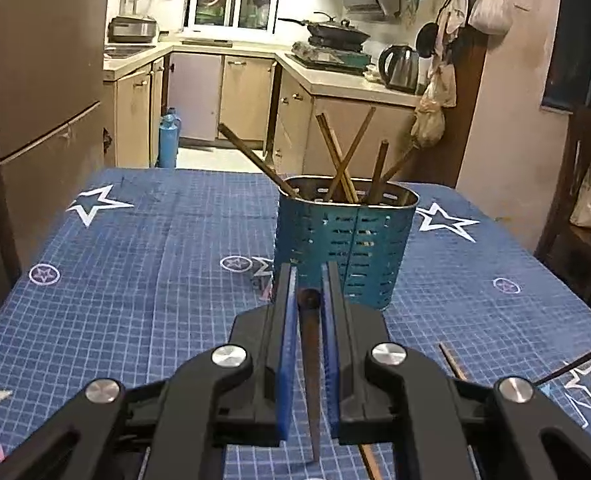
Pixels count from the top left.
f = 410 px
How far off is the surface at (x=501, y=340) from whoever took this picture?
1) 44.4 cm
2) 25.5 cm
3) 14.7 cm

1

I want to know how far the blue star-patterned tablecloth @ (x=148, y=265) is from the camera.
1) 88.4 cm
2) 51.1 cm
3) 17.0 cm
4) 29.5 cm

2

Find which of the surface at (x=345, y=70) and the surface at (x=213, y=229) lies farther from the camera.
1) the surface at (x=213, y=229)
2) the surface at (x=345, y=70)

2

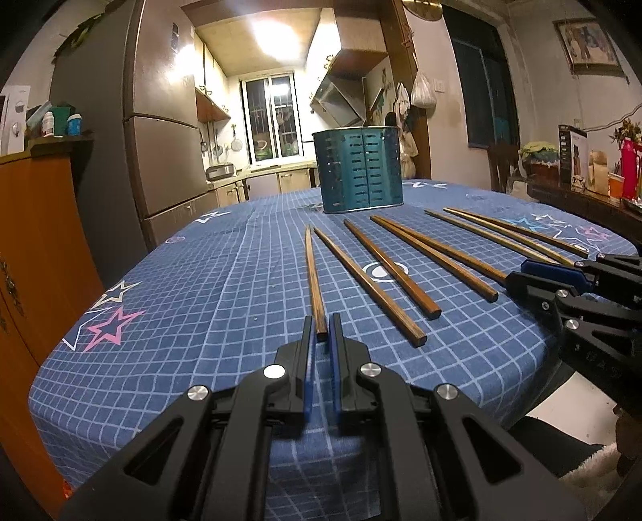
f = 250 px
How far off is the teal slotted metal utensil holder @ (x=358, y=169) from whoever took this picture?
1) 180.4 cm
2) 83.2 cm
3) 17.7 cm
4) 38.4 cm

4

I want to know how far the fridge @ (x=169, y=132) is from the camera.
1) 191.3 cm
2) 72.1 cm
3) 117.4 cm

2

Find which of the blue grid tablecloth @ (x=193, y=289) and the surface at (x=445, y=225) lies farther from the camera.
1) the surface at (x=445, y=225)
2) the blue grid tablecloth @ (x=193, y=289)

1

